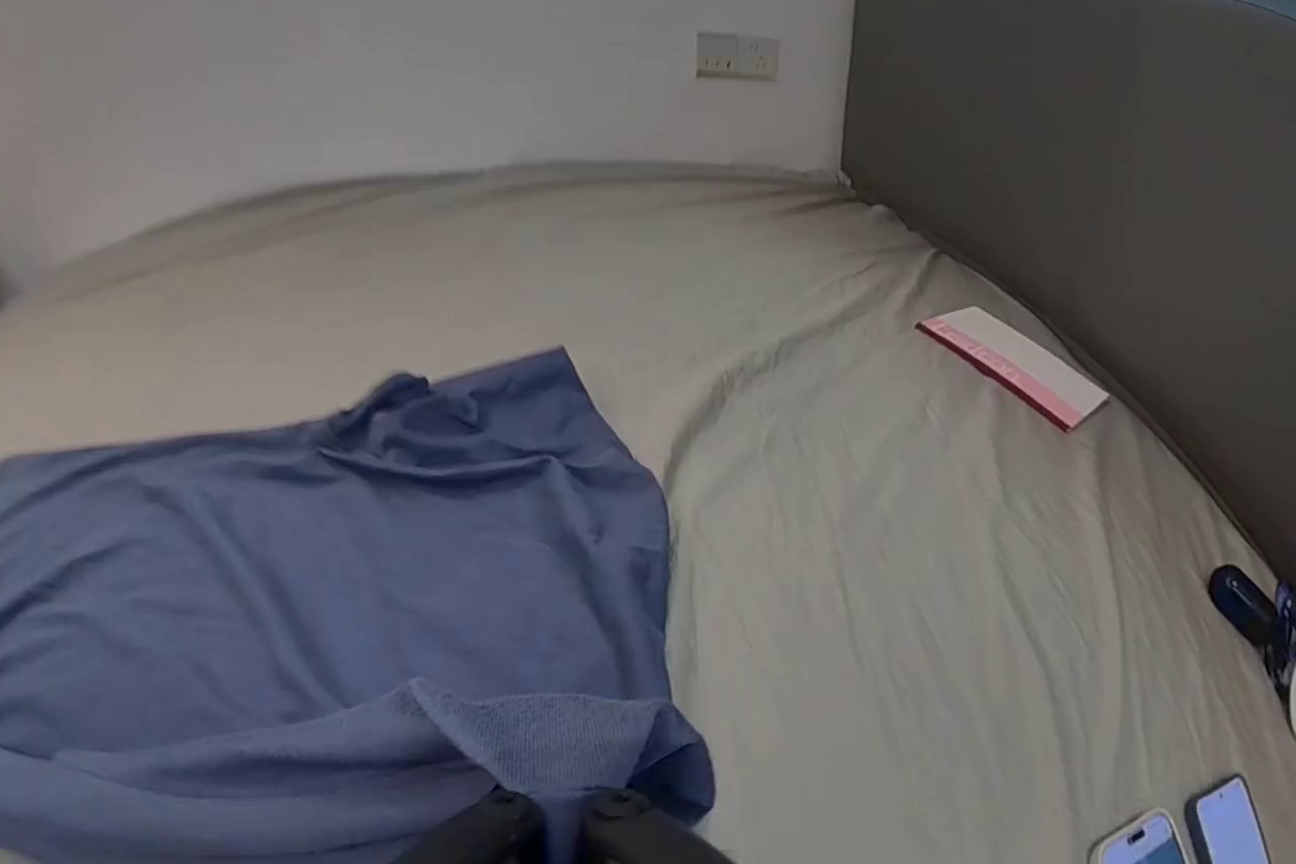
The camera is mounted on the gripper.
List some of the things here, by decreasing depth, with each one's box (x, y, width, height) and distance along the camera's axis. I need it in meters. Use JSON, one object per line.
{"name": "white wall socket", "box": [696, 31, 83, 49], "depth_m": 0.936}
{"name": "white and pink box", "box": [918, 307, 191, 124], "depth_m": 0.496}

